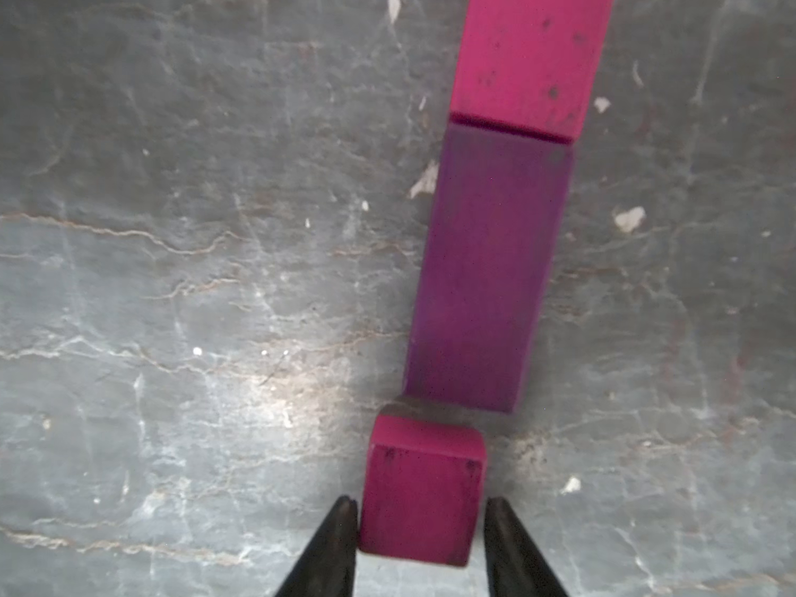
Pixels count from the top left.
range to the small magenta cube from gripper tips (mm) = 10
